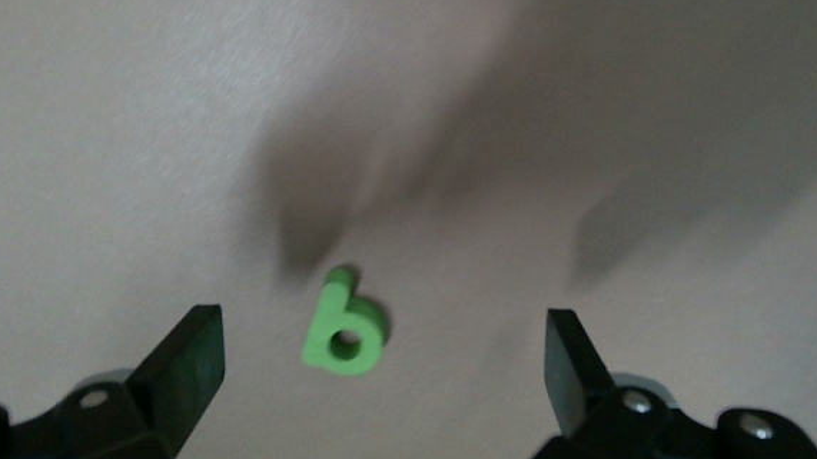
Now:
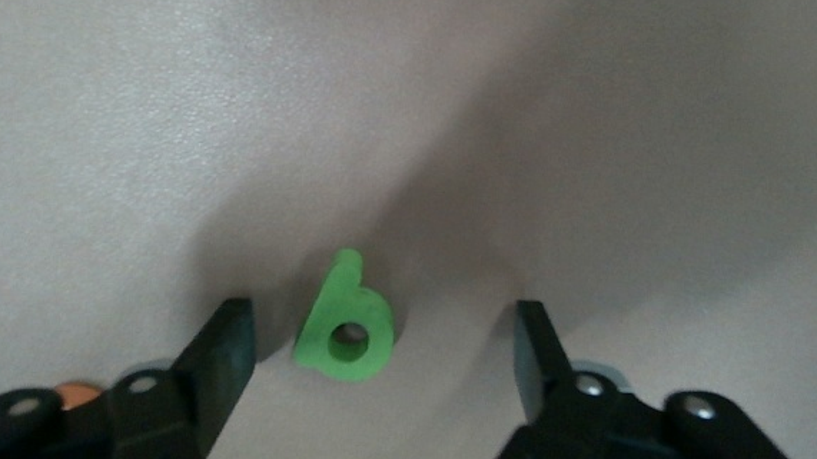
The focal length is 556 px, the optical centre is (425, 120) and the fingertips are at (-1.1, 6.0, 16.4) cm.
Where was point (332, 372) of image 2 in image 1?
[333, 368]
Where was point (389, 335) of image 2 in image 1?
[380, 338]
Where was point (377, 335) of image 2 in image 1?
[368, 338]
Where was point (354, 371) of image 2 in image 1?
[351, 367]
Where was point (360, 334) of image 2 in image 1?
[354, 338]
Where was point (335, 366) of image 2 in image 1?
[335, 364]
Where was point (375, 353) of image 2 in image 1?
[368, 353]
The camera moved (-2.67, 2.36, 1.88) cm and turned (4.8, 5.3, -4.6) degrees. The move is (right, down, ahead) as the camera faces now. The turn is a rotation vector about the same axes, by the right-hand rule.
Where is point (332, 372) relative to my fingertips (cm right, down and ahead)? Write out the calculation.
Same point in image 1: (333, 368)
Lens distortion: small
Corrected for the turn = (333, 368) rotated by (-4.8, -5.3, 4.6) degrees = (251, 421)
Shift in x = 251 − 332 = -81 px
Pixels from centre = 251 − 425 = -174 px
Depth = (focal length × move right − pixels from centre × move ahead) ÷ shift = (556 × (-2.67) − (-174) × 1.88) ÷ (-81) = (-1484.52 − (-327.12)) ÷ (-81) = -1157.4 ÷ (-81) = 14.3 cm
Right of the camera = (x − centre x) × depth ÷ focal length = (332 − 425) × 14.3 ÷ 556 = -2.4 cm
Down from the camera = (y − centre y) × depth ÷ focal length = (372 − 120) × 14.3 ÷ 556 = 6.5 cm
Offset = (right, down, depth) − fingertips = (-2.4, 6.5, 14.3) − (-1.1, 6.0, 16.4) = (-1.3, 0.5, -2.1) cm
Between the fingers? yes
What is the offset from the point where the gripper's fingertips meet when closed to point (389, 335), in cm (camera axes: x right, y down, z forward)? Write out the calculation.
Same point in image 1: (380, 338)
Lens distortion: small
Corrected for the turn = (380, 338) rotated by (-4.8, -5.3, 4.6) degrees = (305, 390)
Shift in x = 305 − 389 = -84 px
Pixels from centre = 305 − 425 = -120 px
Depth = (focal length × move right − pixels from centre × move ahead) ÷ shift = (556 × (-2.67) − (-120) × 1.88) ÷ (-84) = (-1484.52 − (-225.6)) ÷ (-84) = -1258.92 ÷ (-84) = 15.0 cm
Right of the camera = (x − centre x) × depth ÷ focal length = (389 − 425) × 15.0 ÷ 556 = -1.0 cm
Down from the camera = (y − centre y) × depth ÷ focal length = (335 − 120) × 15.0 ÷ 556 = 5.8 cm
Offset = (right, down, depth) − fingertips = (-1.0, 5.8, 15.0) − (-1.1, 6.0, 16.4) = (0.1, -0.2, -1.4) cm
Between the fingers? yes
